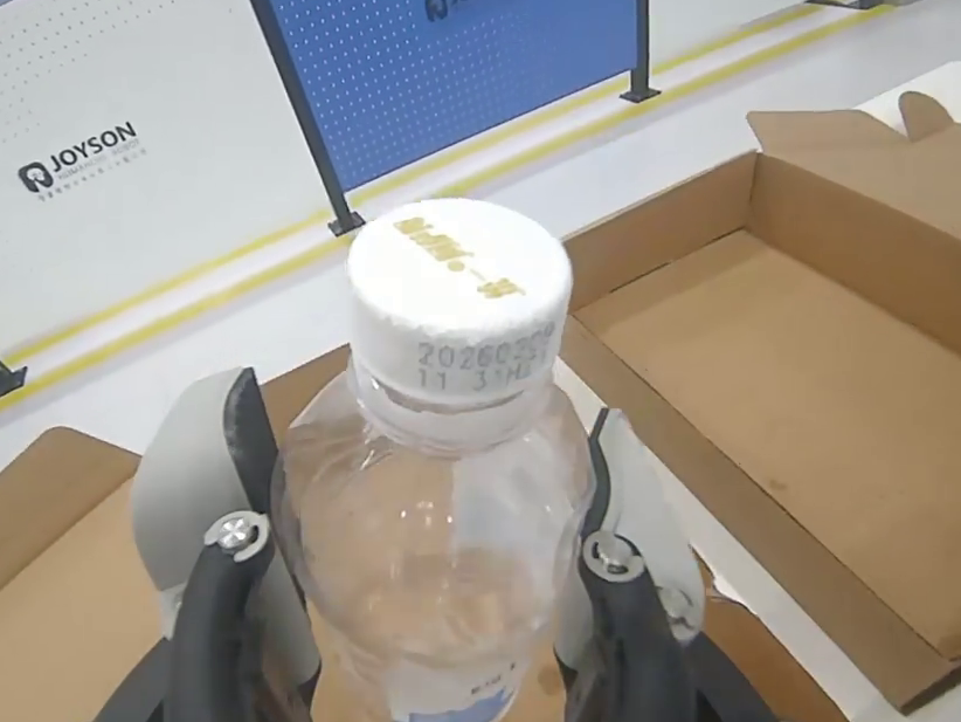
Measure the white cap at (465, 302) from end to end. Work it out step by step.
Real size ≈ 3.0 cm
Edges: (354, 302), (567, 302)
Apparent size = 567 - 354 = 213 px
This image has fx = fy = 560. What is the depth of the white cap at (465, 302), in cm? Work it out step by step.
Depth = focal length × real size / apparent size = 560 × 3.0 / 213 = 7.9 cm
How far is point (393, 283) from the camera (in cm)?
8.0
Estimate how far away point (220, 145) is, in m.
2.02
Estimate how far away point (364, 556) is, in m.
0.10
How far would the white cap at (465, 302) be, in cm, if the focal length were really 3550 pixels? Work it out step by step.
Depth = focal length × real size / apparent size = 3550 × 3.0 / 213 = 50.0 cm
